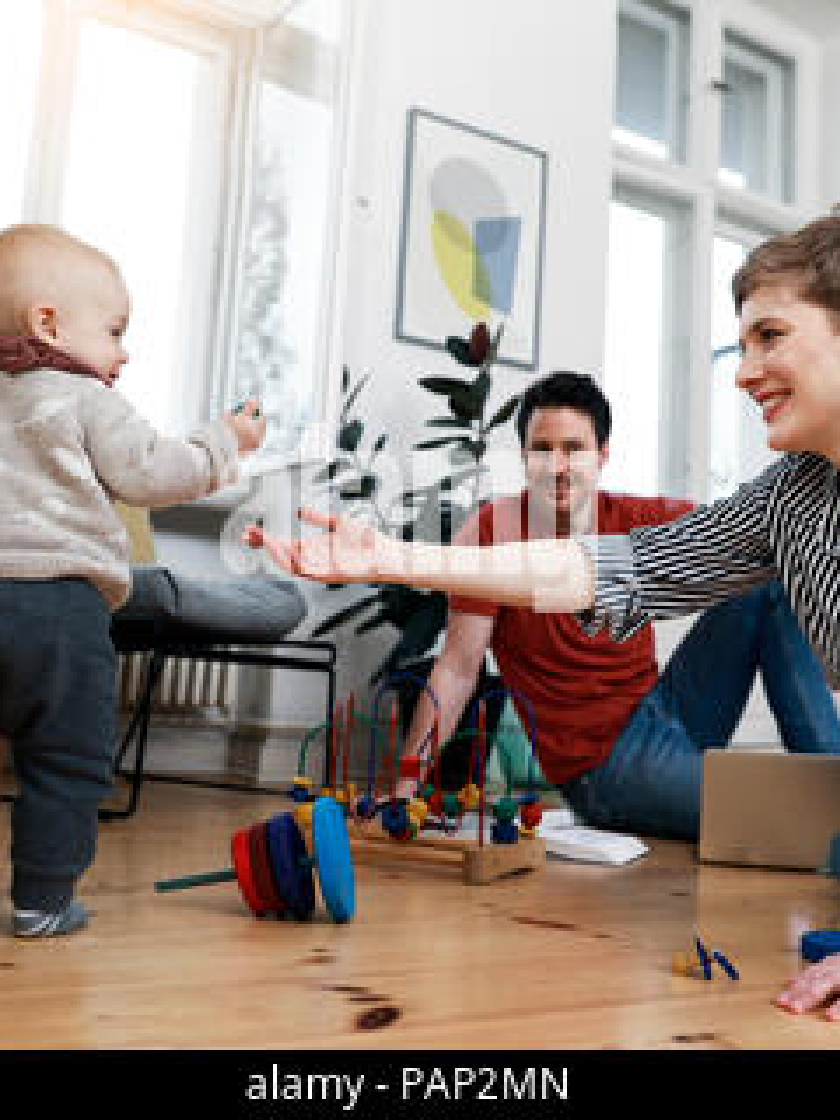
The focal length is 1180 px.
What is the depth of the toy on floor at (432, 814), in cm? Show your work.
Endpoints: (299, 752), (543, 820)
True size ≈ 35.4 cm
Apparent size = √((543 − 299)² + (820 − 752)²) = 253 px
Distance from the camera = focal length × true size / apparent size = 1180 × 35.4 / 253 = 165.1 cm
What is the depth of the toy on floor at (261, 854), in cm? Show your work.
Endpoints: (155, 885), (355, 901)
True size ≈ 20.2 cm
Apparent size = √((355 − 155)² + (901 − 885)²) = 201 px
Distance from the camera = focal length × true size / apparent size = 1180 × 20.2 / 201 = 118.6 cm
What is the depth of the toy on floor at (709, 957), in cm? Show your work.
Endpoints: (675, 957), (739, 976)
True size ≈ 5.9 cm
Apparent size = √((739 − 675)² + (976 − 957)²) = 67 px
Distance from the camera = focal length × true size / apparent size = 1180 × 5.9 / 67 = 103.9 cm
